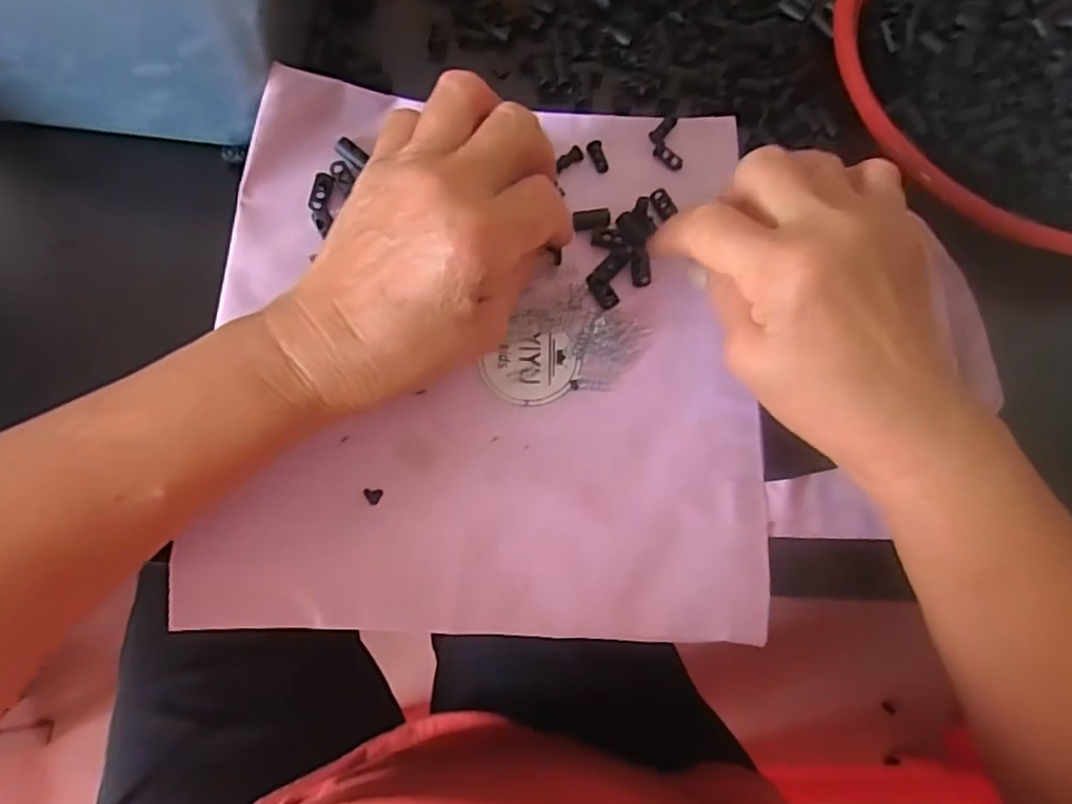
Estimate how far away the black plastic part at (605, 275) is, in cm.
33.2
